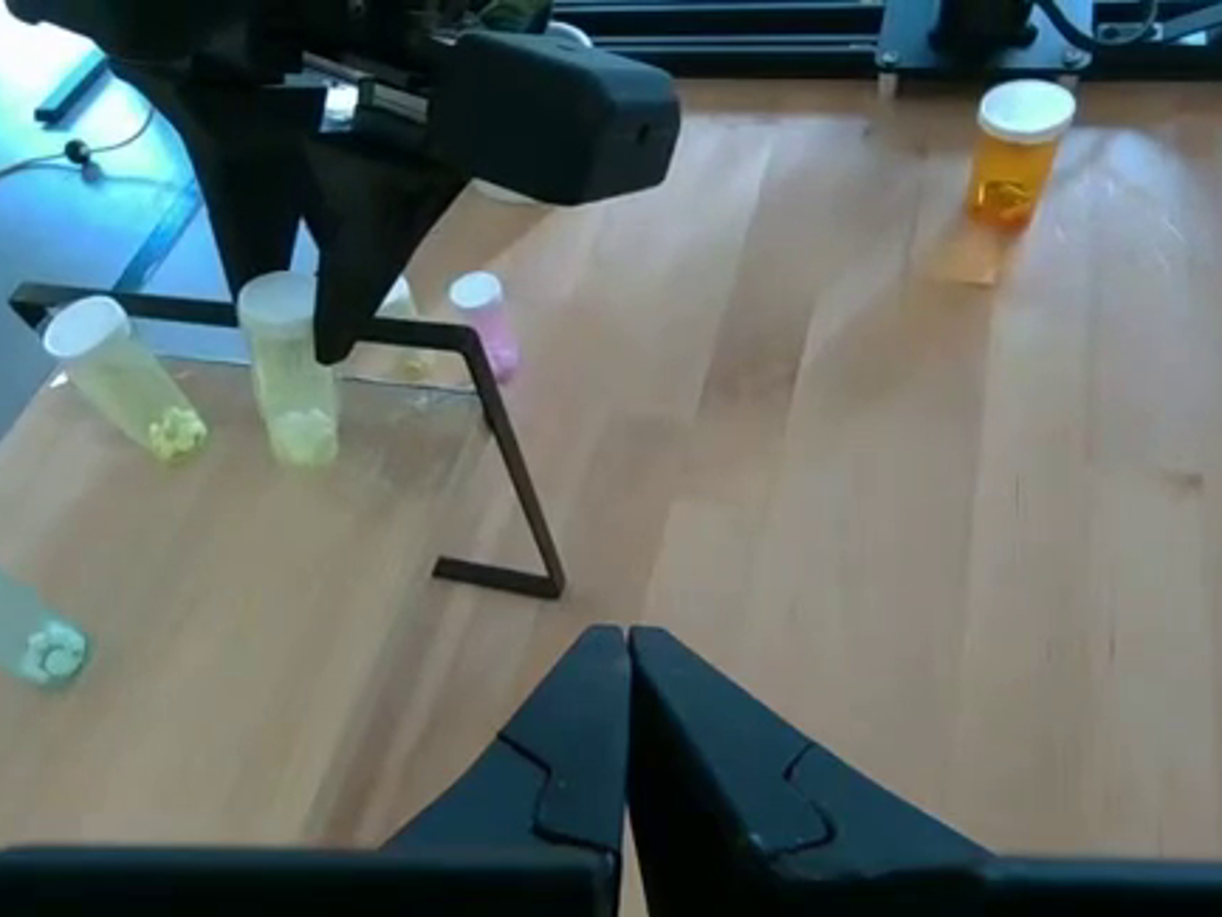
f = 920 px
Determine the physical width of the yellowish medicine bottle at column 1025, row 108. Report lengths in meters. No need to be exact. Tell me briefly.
roughly 0.04 m
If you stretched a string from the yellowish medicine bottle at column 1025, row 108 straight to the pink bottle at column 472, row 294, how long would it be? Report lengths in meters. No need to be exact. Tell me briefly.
Around 0.31 m.
